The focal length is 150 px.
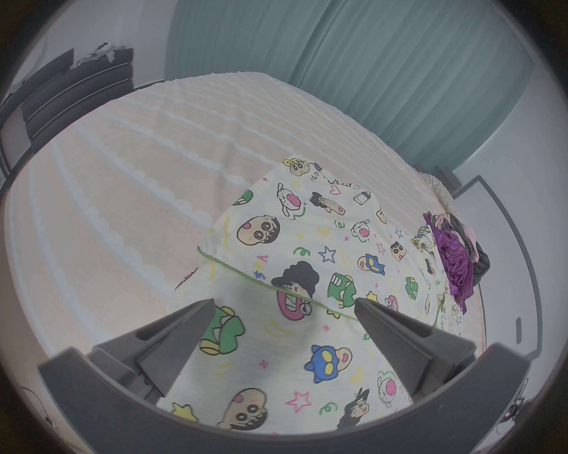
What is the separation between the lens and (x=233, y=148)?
0.238 meters

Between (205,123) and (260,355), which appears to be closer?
(260,355)

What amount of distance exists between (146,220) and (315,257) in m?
0.200

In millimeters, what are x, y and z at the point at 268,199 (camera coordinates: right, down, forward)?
(-19, -37, 202)

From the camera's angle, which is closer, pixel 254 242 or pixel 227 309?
pixel 227 309

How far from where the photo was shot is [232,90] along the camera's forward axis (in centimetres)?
40.8

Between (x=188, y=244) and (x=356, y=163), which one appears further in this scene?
(x=356, y=163)

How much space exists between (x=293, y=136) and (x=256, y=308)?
14.50 inches

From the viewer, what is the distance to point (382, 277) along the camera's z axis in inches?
8.42

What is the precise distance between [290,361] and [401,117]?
161.0 cm

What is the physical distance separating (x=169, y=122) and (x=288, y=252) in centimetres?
32.7

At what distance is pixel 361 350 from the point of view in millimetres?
140

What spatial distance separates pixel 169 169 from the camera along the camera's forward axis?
17.2cm

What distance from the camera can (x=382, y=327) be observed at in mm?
57

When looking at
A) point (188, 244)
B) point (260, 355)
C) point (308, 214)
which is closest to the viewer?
point (260, 355)

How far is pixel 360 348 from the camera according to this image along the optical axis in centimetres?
14.1

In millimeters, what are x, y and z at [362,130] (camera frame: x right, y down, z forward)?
(465, -569, 751)

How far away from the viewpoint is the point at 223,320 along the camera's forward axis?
0.371 ft

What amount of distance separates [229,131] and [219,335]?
320mm

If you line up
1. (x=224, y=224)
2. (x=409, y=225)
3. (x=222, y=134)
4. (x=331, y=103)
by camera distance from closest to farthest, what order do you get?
1. (x=224, y=224)
2. (x=222, y=134)
3. (x=409, y=225)
4. (x=331, y=103)

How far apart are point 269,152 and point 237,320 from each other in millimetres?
268

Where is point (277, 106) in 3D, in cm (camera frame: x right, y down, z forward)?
(-1.7, -40.5, 43.5)

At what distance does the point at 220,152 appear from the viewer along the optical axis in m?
0.221
